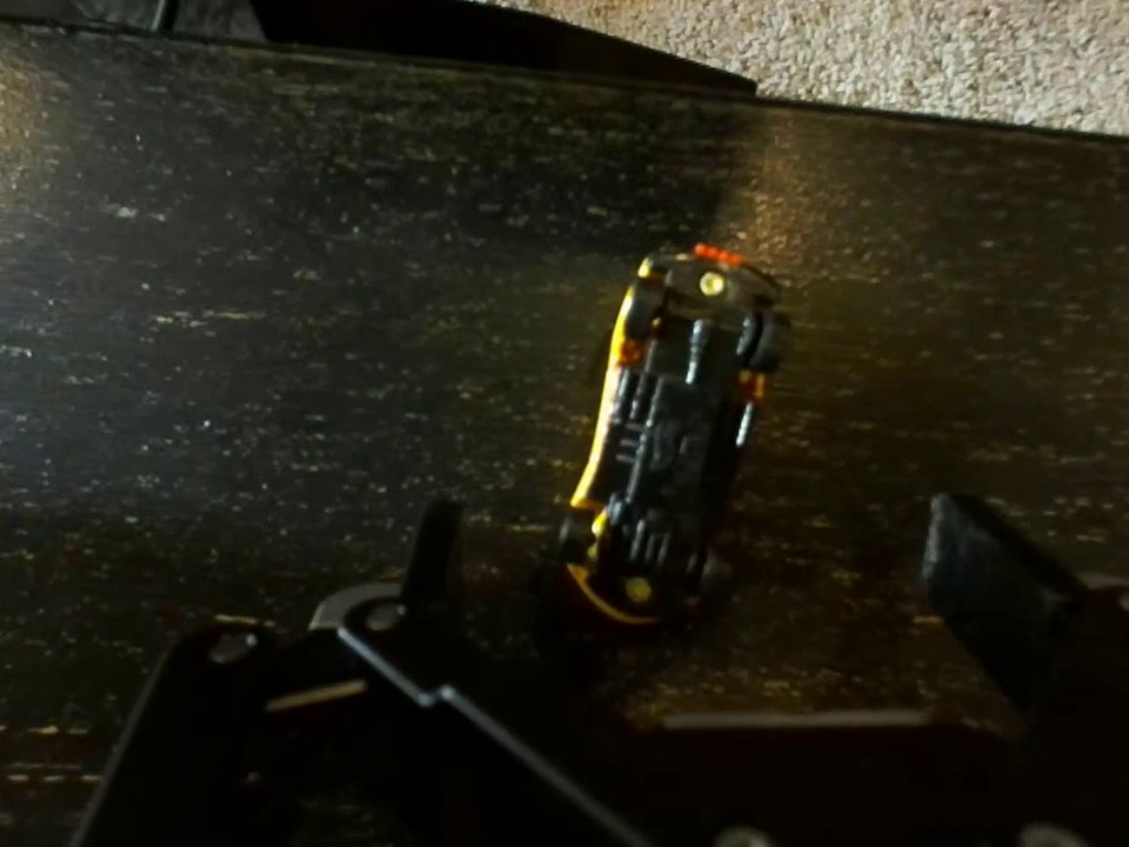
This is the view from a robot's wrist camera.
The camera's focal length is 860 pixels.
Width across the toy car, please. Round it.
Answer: 3 centimeters
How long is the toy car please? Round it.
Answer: 7 centimeters
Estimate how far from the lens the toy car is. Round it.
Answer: 16 centimeters
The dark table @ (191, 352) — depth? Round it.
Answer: 18 centimeters
